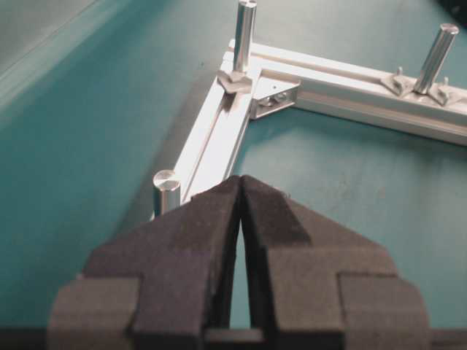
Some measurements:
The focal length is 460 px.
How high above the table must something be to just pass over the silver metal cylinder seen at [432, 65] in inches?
3.3

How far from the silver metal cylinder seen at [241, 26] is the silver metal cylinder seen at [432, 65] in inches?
5.6

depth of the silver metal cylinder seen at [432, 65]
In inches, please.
13.2

